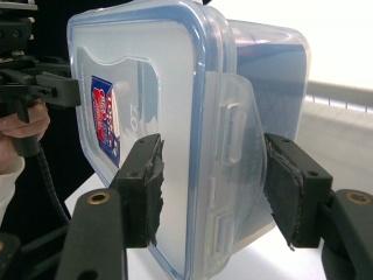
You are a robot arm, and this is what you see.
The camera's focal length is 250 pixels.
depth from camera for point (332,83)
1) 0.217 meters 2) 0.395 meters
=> 2) 0.395 meters
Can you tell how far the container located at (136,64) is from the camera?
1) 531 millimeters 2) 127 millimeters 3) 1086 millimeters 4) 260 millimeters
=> 2) 127 millimeters
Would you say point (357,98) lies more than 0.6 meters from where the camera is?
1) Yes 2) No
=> 2) No
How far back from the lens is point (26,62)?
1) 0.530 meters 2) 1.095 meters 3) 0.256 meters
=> 3) 0.256 meters
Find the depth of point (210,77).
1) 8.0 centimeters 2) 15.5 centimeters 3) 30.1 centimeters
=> 1) 8.0 centimeters
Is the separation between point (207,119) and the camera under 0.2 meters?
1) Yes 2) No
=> 1) Yes
